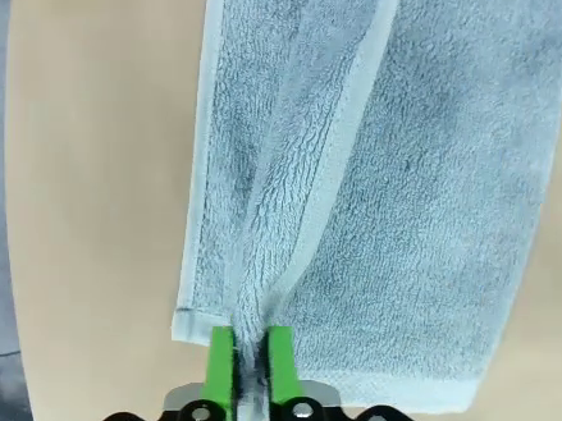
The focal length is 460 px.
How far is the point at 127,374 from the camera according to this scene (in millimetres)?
230

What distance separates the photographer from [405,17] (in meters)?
0.175

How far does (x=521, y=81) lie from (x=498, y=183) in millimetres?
48

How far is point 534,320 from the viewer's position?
0.217 m

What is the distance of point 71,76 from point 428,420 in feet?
0.837

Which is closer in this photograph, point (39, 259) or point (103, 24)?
point (103, 24)

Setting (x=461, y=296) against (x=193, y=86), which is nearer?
(x=193, y=86)

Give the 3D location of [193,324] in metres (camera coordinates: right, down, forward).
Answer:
(-0.042, 0.056, 0.220)

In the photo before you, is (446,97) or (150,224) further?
(150,224)

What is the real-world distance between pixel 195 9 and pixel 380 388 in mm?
201

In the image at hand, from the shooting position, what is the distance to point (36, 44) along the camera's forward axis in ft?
0.604

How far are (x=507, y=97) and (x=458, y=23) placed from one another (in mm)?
39

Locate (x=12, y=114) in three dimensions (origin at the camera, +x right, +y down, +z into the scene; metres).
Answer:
(-0.127, -0.048, 0.193)

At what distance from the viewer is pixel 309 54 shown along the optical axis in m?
0.178

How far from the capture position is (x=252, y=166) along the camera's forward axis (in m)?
0.196

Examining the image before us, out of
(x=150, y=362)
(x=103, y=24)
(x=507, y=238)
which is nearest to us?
(x=103, y=24)

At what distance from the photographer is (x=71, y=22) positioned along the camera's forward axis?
18.2 centimetres

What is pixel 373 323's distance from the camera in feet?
0.702

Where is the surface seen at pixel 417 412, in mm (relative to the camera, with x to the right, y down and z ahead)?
(76, 109, 231)

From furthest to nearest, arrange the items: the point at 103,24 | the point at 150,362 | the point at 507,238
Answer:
the point at 150,362, the point at 507,238, the point at 103,24

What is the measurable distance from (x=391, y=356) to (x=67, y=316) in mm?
168

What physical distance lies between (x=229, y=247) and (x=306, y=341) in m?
0.058

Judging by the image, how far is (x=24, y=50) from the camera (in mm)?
185
